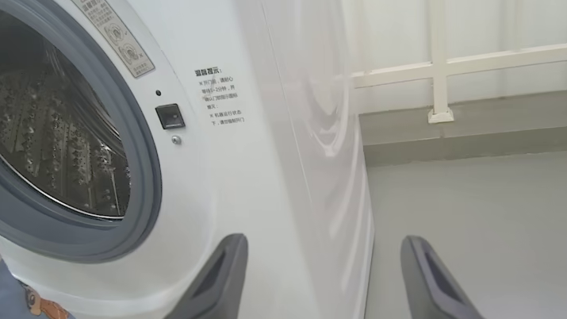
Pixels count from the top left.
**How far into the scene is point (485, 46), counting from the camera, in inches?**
Looks like 44.5 inches.

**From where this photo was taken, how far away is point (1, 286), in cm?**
Depth: 27.8 centimetres.

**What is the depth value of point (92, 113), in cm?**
About 56.2 centimetres from the camera.

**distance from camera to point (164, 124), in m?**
Its depth is about 0.373 metres.

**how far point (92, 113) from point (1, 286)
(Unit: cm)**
About 32.7 centimetres apart.

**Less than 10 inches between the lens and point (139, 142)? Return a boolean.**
false

